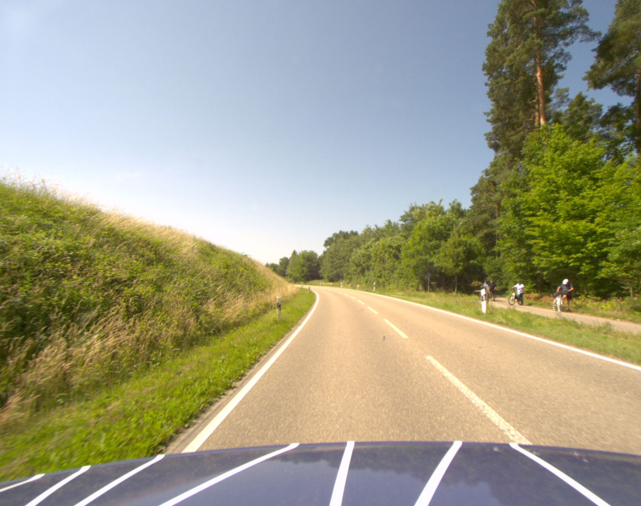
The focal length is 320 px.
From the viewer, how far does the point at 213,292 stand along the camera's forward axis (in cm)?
1323

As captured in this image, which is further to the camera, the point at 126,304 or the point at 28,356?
the point at 126,304

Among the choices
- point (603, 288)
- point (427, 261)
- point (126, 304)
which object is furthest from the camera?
point (427, 261)

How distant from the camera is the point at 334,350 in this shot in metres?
7.47

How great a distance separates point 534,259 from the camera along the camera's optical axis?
2001 centimetres

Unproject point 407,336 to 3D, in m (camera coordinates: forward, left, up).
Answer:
(8.65, -2.54, -2.40)

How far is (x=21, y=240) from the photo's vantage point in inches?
301

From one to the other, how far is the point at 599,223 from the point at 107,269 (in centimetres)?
2109

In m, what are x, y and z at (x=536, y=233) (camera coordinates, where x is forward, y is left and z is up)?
(21.34, -15.50, 1.40)

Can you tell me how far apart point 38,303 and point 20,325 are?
57 cm

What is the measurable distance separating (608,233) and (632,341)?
10.2 m

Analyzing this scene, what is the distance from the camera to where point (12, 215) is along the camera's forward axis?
890 cm

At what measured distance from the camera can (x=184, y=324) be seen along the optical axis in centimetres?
881

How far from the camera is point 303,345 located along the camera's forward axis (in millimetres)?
8288

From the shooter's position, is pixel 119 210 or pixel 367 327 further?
pixel 119 210

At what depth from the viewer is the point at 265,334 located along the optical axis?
31.1ft

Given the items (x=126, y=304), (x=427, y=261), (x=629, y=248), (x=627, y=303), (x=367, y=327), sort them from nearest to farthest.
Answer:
(x=126, y=304) < (x=367, y=327) < (x=629, y=248) < (x=627, y=303) < (x=427, y=261)

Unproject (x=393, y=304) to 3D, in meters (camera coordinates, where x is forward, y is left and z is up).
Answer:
(19.34, -4.69, -3.29)

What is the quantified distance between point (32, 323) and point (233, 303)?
23.5 feet

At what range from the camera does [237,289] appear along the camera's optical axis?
15.9 m

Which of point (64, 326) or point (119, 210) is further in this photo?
point (119, 210)

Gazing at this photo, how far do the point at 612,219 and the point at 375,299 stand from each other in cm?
1538

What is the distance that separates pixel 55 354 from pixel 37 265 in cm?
270
